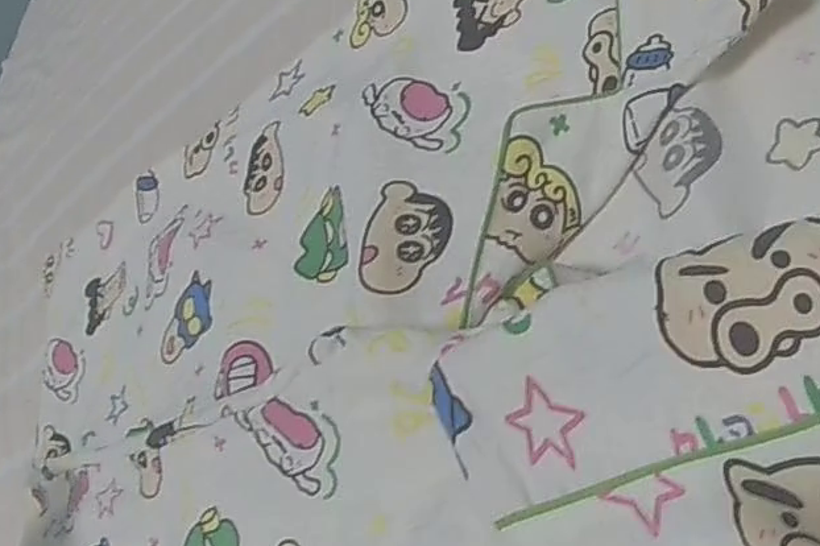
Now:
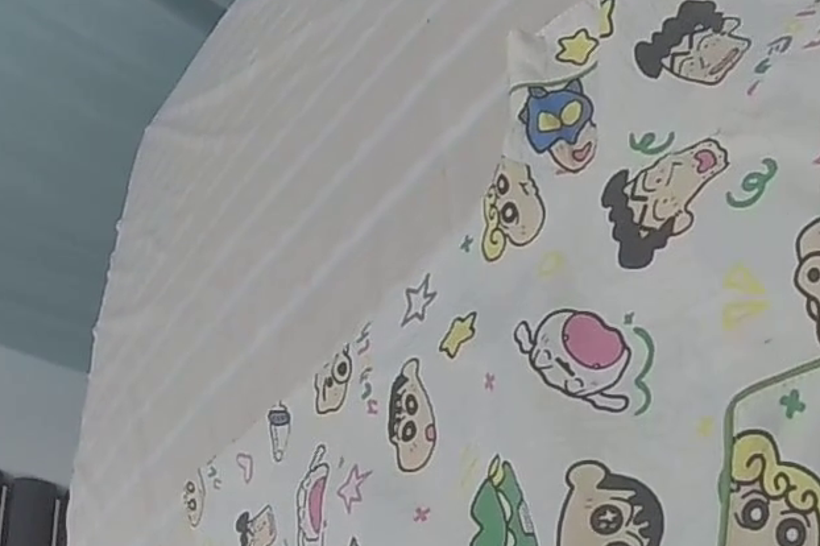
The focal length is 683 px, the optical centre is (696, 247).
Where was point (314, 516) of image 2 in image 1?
[163, 259]
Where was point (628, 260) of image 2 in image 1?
[464, 44]
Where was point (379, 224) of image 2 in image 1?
[266, 31]
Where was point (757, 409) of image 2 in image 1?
[530, 123]
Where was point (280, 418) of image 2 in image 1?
[147, 184]
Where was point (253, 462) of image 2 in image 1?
[114, 227]
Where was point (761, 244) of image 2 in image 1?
[564, 29]
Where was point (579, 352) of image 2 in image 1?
[411, 109]
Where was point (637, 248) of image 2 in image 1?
[473, 36]
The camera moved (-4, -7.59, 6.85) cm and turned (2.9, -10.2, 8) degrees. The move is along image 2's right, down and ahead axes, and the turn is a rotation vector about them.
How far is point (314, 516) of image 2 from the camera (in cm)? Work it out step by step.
Same point in image 1: (163, 259)
Lens distortion: too large to triangulate
Estimated depth ≈ 33.1 cm
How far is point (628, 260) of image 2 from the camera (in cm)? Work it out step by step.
Same point in image 1: (464, 44)
Lens distortion: too large to triangulate
Estimated depth ≈ 26.9 cm
